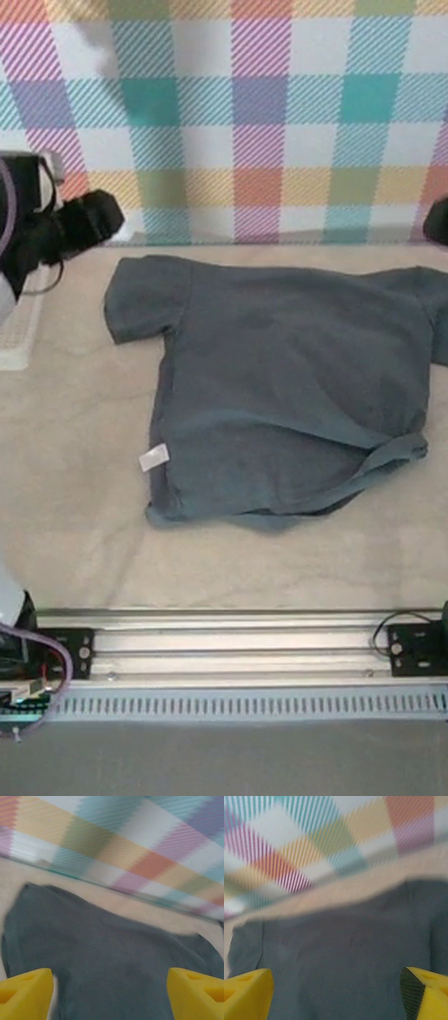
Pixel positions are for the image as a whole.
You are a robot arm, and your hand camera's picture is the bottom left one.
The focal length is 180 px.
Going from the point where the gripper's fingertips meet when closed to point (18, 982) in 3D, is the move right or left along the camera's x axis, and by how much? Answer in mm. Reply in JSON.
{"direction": "left", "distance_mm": 38}

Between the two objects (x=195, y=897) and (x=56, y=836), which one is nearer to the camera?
(x=56, y=836)

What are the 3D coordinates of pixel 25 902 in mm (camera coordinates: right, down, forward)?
(-180, -11, 379)

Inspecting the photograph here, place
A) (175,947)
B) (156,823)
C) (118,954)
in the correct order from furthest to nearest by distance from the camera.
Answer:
(175,947)
(118,954)
(156,823)

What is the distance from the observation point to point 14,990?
0.227 feet

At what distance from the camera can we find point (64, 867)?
0.45 m

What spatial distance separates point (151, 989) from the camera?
1.546 feet

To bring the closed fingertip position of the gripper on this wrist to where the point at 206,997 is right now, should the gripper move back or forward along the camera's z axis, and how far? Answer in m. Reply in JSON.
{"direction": "back", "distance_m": 0.029}

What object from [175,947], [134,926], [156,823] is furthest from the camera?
[175,947]

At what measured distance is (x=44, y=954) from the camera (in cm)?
36.3

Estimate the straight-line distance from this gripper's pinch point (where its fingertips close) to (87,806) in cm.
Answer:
29.7

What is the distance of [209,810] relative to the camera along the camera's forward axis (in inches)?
12.49

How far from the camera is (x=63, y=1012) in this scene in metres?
0.34

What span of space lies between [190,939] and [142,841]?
40.6 centimetres

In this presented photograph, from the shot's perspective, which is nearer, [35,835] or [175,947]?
[35,835]

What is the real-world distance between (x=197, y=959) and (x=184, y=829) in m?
0.43

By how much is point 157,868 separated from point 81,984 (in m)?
0.32

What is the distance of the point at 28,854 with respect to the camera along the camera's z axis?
39.8 cm

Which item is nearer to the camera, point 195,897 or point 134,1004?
point 134,1004

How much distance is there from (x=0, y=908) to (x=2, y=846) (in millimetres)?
132

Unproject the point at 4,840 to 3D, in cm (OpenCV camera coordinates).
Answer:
(-21.5, -13.5, 36.1)

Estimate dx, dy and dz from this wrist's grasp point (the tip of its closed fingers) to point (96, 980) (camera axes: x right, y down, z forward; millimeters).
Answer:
(-32, 124, 310)

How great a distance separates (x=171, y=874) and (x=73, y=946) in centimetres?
30.7

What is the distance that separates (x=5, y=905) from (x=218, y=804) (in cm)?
42.7

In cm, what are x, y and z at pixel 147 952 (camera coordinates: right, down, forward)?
(9.9, 12.4, 51.0)

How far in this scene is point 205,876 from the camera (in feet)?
1.63

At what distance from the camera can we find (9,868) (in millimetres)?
388
